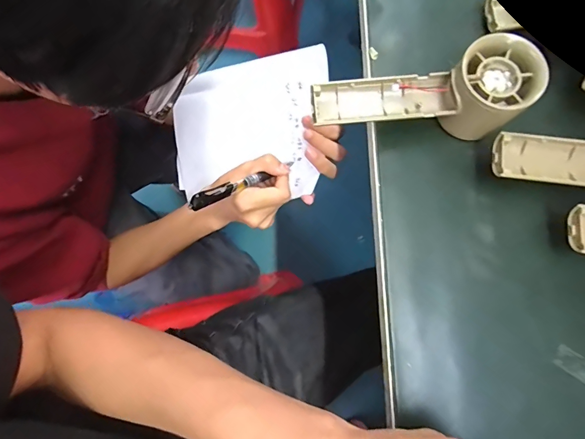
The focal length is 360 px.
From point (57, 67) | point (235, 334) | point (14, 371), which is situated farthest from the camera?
point (235, 334)

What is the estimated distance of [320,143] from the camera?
405mm

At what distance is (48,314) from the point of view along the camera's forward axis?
255 millimetres

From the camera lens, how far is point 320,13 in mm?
1280

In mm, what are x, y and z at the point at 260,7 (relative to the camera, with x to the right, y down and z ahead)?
(-87, -574, 973)

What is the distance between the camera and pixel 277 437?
0.654 feet

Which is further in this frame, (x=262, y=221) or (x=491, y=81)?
(x=262, y=221)

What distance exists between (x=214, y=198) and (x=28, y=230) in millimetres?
205

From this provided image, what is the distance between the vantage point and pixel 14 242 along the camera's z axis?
1.191 ft

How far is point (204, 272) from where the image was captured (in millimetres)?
737

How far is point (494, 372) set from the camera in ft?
0.863

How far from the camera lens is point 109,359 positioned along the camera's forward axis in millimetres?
236

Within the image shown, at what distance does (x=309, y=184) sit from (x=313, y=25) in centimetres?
112.3

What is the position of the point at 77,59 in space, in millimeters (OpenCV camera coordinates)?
(-97, -72, 162)

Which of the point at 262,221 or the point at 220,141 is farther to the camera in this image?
the point at 220,141

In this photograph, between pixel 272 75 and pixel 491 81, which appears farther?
pixel 272 75

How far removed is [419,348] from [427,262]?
6.5 centimetres

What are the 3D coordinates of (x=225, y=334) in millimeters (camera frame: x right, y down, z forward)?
(-84, 145, 452)

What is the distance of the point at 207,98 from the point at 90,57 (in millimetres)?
310

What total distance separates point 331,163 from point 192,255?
436mm

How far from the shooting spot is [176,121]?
47.9cm

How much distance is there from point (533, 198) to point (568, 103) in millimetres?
95

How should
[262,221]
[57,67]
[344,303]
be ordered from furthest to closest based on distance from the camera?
[344,303]
[262,221]
[57,67]
